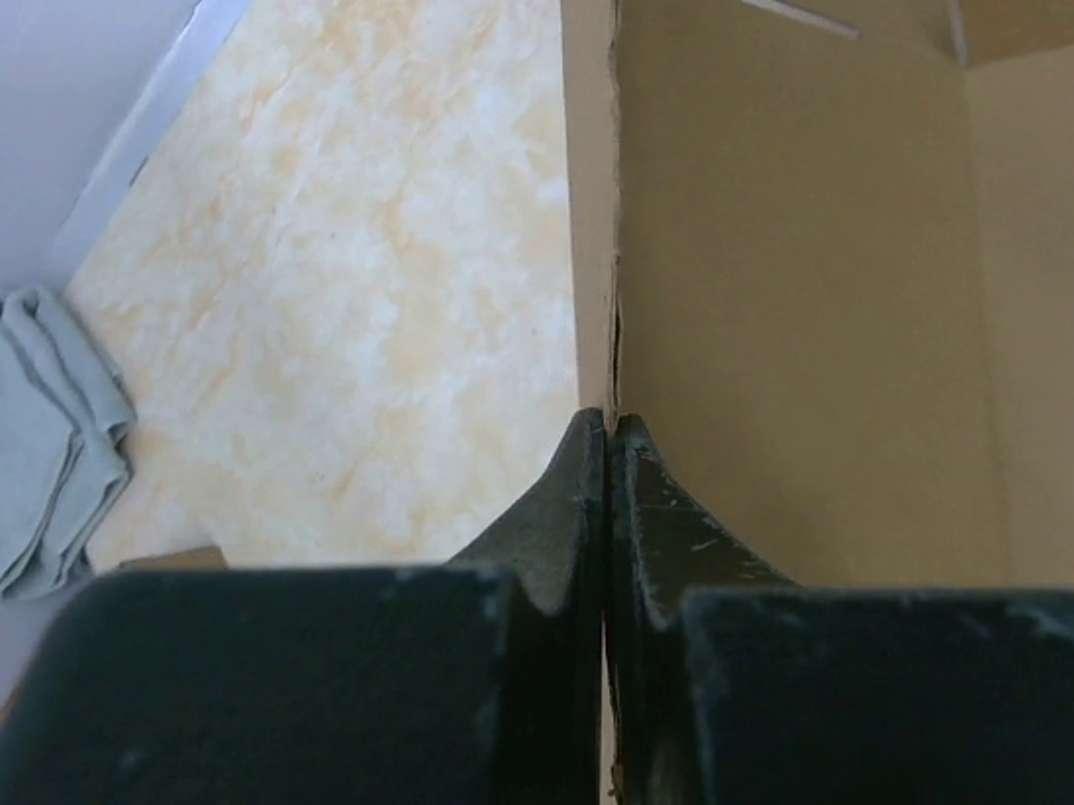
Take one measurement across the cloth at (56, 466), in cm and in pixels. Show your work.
Physical size ≈ 21.9 cm
Opposite edges: (56, 298), (56, 588)
Size in the image = 588 - 298 = 290 px
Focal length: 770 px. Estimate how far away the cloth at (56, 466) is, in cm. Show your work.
Distance = focal length × physical size / size in the image = 770 × 21.9 / 290 = 58.1 cm
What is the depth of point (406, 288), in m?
0.43
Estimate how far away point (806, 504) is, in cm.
20.9
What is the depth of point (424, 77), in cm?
43.3
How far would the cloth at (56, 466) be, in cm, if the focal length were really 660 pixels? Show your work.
Distance = focal length × physical size / size in the image = 660 × 21.9 / 290 = 49.8 cm
